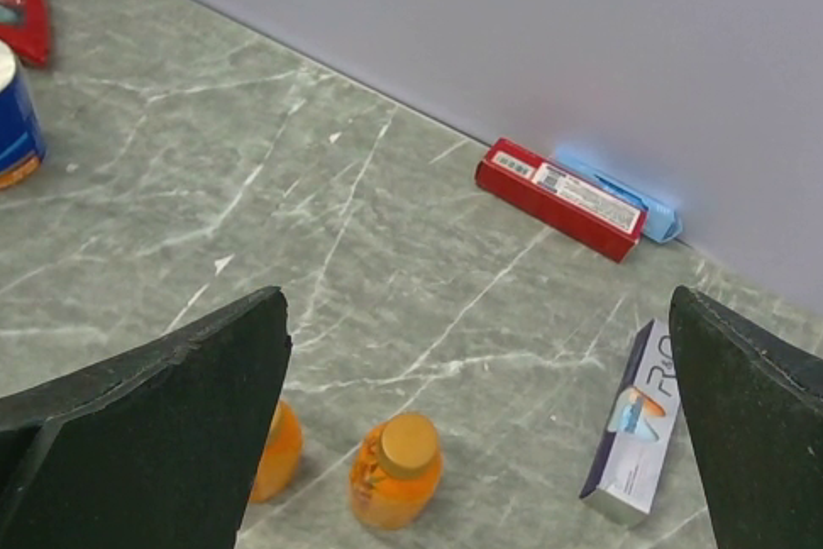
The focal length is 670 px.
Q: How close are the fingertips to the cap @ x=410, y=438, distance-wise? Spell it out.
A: Thirty-two centimetres.
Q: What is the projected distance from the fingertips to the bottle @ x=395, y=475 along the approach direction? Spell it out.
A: Seven centimetres.
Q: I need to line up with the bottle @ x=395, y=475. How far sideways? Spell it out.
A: Seven centimetres to the left.
